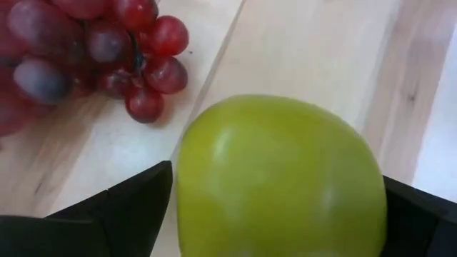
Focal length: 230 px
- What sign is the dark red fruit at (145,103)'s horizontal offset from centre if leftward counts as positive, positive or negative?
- positive
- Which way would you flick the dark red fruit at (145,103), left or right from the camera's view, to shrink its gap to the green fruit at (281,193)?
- right
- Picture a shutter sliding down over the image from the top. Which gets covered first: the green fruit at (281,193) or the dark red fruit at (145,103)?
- the dark red fruit
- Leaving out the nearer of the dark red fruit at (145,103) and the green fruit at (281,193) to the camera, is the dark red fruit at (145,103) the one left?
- yes
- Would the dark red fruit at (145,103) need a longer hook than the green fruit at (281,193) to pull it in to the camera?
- yes
